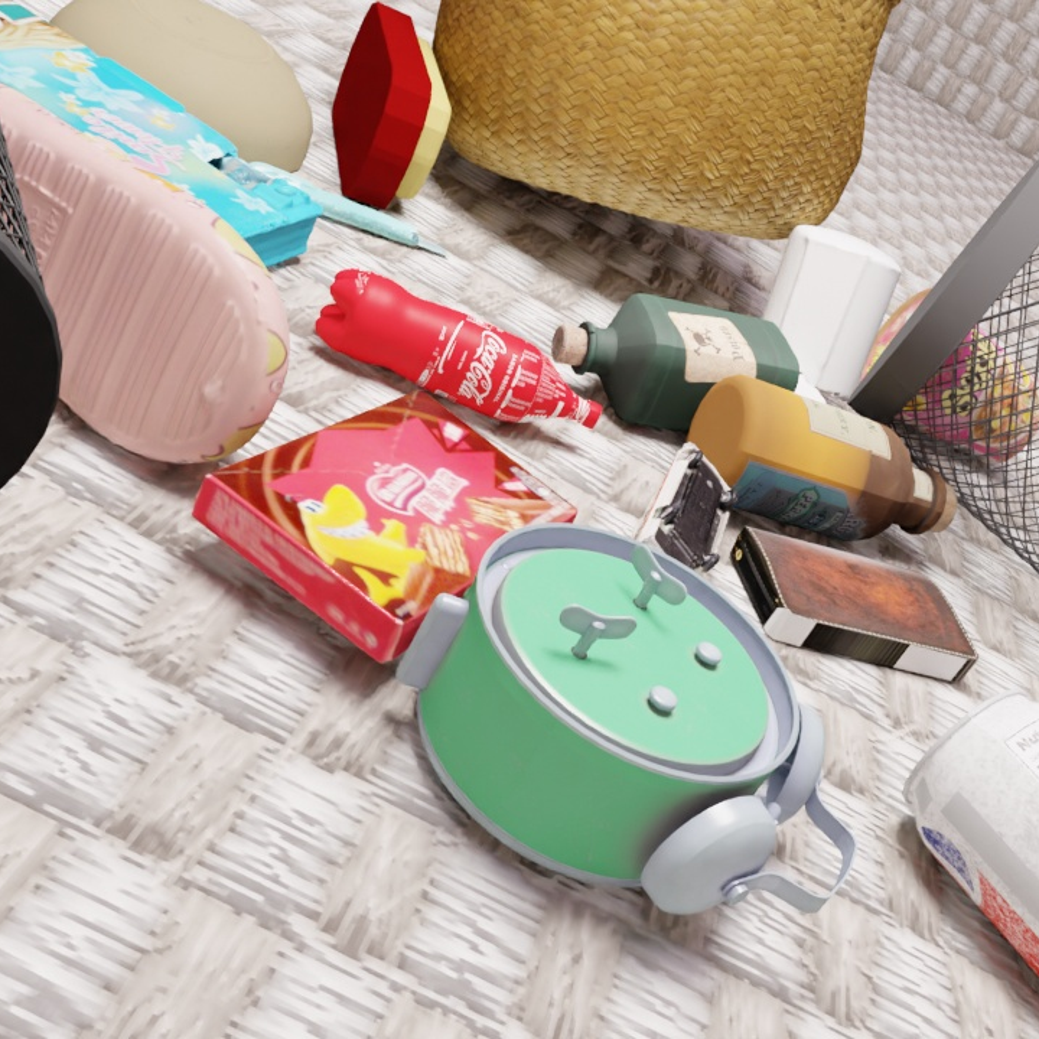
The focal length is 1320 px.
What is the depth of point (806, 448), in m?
0.69
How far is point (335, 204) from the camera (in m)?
0.74
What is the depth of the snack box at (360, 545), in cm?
50.3
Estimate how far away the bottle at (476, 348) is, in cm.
64.1
